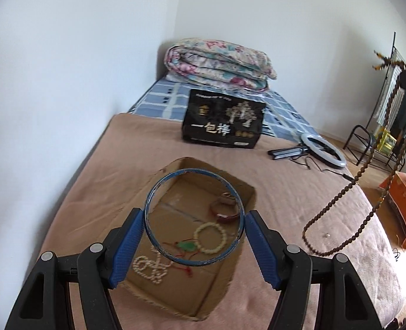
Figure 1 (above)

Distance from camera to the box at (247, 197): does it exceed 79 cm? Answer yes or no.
no
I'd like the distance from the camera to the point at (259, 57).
About 97.5 cm.
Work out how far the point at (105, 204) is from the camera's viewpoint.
It's roughly 30.5 cm from the lens.
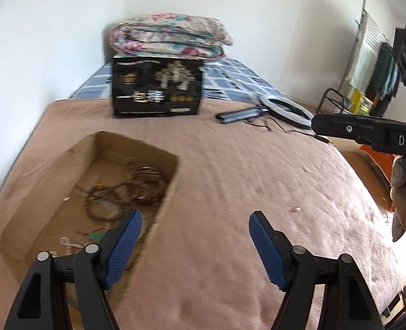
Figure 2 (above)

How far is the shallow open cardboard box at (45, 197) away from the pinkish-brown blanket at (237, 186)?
Around 32.0 cm, point to point.
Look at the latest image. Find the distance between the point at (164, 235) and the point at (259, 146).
About 31.3 cm, straight-line.
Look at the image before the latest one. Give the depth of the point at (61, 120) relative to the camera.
It's roughly 27.1 cm from the lens.
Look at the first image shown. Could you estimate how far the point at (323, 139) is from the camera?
Close to 78.0 cm.
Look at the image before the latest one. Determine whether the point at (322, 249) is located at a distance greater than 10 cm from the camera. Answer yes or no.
yes
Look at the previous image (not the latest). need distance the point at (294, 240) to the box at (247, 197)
About 14.2 cm, straight-line.
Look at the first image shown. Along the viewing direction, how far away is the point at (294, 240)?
Depth: 32.3 cm.
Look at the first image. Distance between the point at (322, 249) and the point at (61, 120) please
Close to 61.3 cm.
